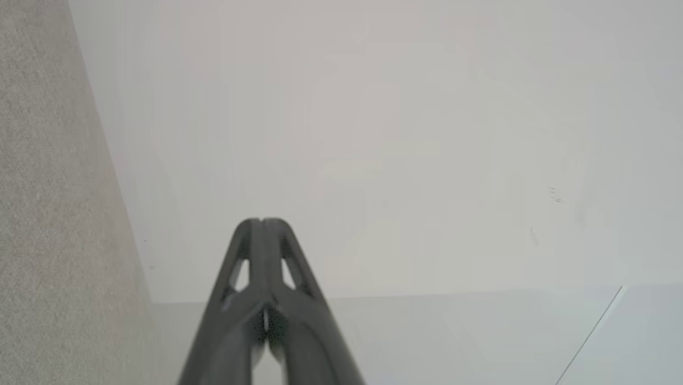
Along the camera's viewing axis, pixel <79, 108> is 32.2 cm out.
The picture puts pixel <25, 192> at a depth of 23.2 cm.
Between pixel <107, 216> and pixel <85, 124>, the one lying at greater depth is pixel <107, 216>.
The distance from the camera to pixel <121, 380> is 40.5 cm.
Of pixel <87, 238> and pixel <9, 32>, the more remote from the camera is pixel <87, 238>.
